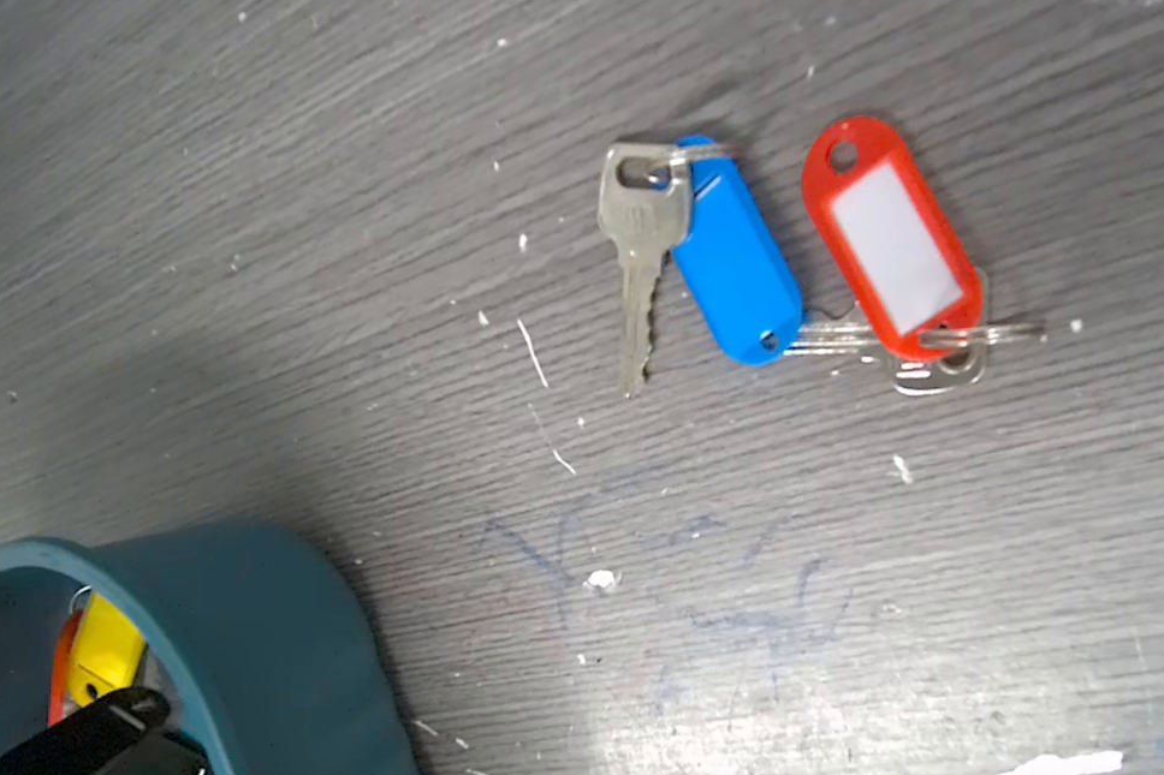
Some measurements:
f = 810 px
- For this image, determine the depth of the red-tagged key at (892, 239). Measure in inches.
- Roughly 6 in.
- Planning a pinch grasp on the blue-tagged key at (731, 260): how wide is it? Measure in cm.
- Roughly 2 cm.
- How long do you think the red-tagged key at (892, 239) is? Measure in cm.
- Roughly 4 cm.
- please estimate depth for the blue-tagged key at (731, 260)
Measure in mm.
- Roughly 174 mm.
